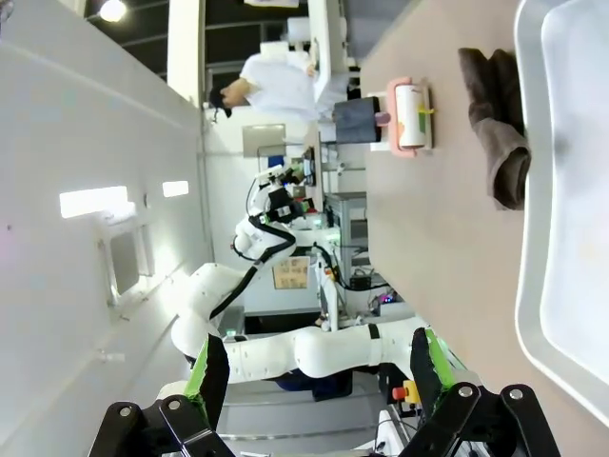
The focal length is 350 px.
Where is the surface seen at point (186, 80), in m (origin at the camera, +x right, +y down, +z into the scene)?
(-1.568, -2.232, 4.372)

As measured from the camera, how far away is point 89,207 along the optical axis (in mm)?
2290

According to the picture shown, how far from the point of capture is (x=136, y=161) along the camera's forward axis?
9.862ft

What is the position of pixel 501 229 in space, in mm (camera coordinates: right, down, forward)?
(232, -11, 348)

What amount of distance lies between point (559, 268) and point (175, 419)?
12.04 inches

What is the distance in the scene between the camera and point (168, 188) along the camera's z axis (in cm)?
366.9

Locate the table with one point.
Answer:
(438, 219)

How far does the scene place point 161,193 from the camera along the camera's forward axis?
137.42 inches

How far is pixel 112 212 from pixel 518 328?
9.548 feet

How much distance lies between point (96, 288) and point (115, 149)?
3.933 feet

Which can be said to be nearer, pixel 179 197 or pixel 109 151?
pixel 109 151

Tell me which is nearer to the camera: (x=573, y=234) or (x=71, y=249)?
(x=573, y=234)

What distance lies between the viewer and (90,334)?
7.042 feet

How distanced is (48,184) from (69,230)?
0.37 metres

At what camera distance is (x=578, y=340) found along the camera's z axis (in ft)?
0.69

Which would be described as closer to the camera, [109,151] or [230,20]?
[109,151]

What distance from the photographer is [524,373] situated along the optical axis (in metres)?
0.29

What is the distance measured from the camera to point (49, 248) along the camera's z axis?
1822mm
